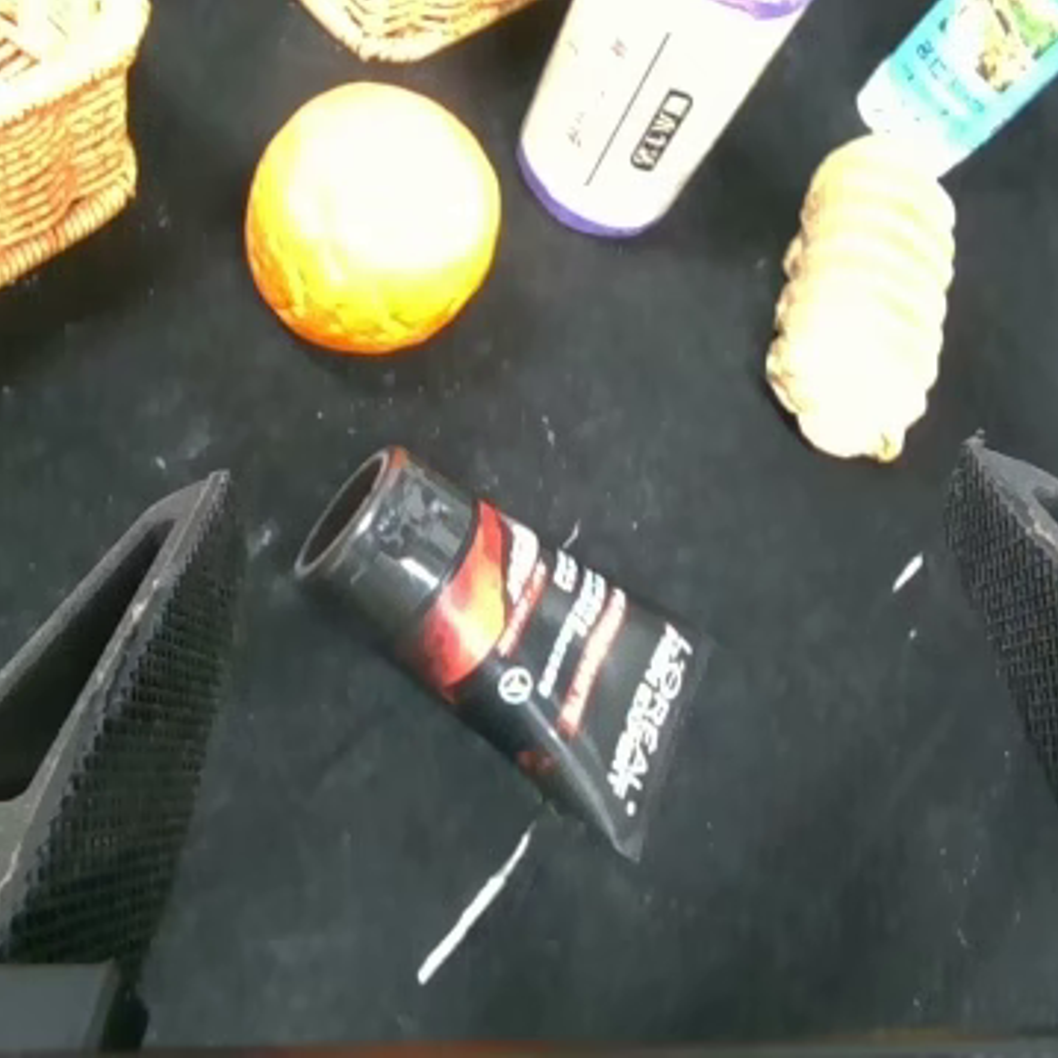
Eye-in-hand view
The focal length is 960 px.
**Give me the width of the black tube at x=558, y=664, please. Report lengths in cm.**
5.4

